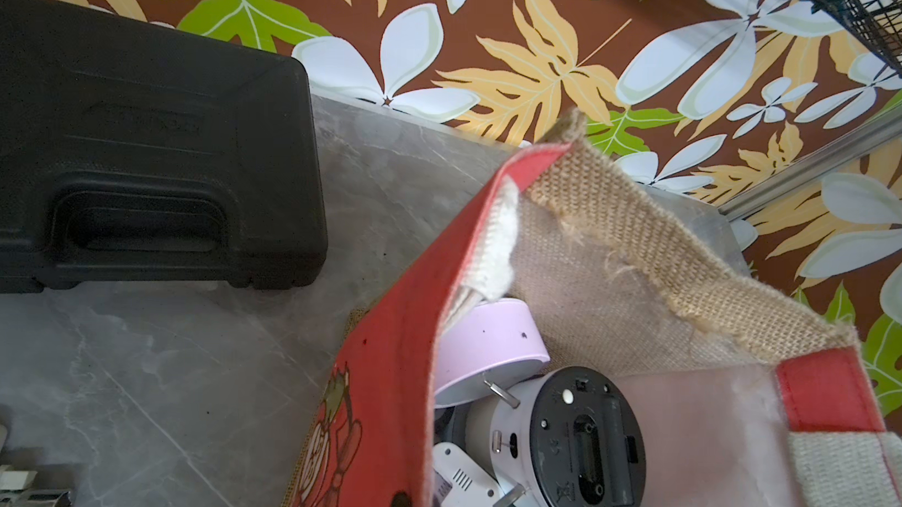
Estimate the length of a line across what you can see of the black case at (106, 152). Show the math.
True span ≈ 18.4 cm
Edge pixels: (106, 14), (106, 280)
Span in the image = 280 - 14 = 266 px
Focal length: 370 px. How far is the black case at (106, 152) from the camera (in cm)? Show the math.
Distance = focal length * true span / span in the image = 370 * 18.4 / 266 = 25.6 cm
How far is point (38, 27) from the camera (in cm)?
24.5
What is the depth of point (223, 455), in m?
0.26
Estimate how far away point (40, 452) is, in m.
0.23
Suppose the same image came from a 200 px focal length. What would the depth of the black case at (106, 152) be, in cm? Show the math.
Distance = focal length * true span / span in the image = 200 * 18.4 / 266 = 13.8 cm
